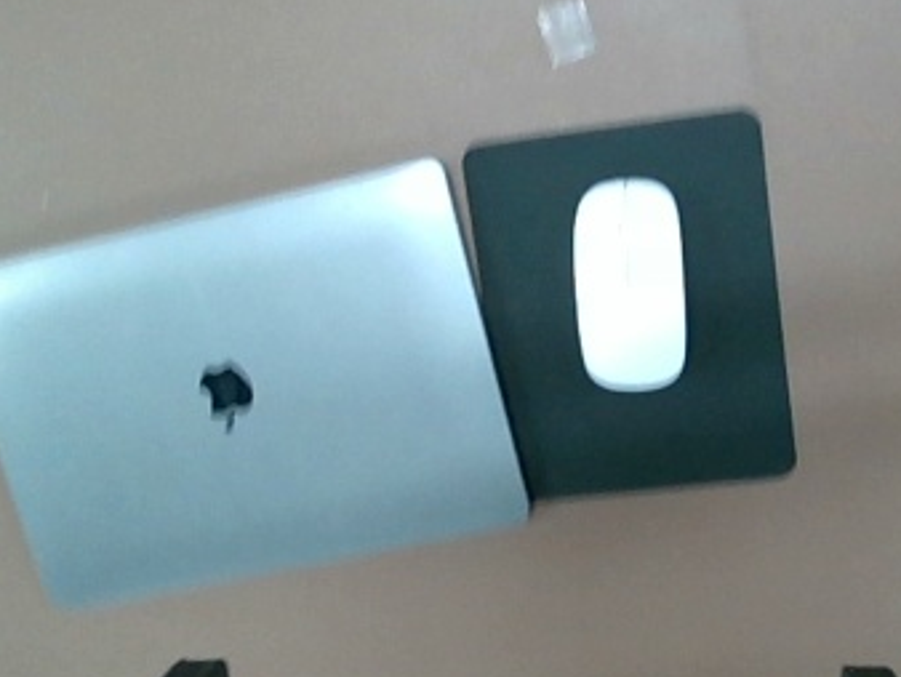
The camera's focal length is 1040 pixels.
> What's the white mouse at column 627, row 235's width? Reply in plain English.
The white mouse at column 627, row 235: about 0.058 meters.
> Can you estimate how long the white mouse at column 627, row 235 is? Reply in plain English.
Roughly 0.116 meters at its longest.
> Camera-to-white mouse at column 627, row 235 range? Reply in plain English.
0.561 meters.
